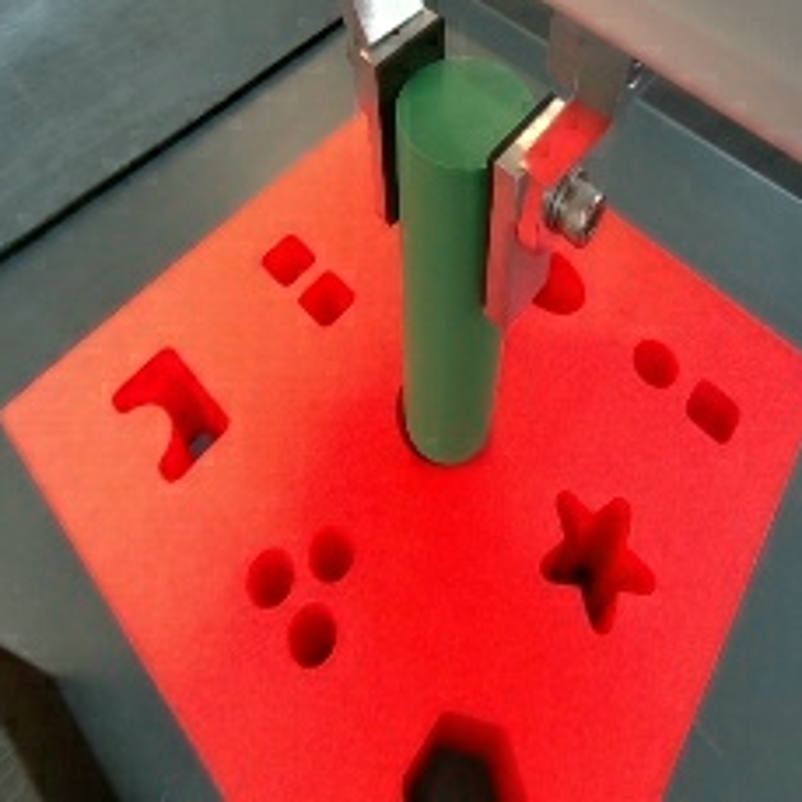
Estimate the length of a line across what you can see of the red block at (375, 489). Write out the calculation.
True size ≈ 24.8 cm
Endpoints: (57, 364), (729, 628)
Size in pixels = √((729 - 57)² + (628 - 364)²) = 722 px
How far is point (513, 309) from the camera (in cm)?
13.4
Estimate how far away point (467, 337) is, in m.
0.150
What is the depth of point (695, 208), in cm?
33.3
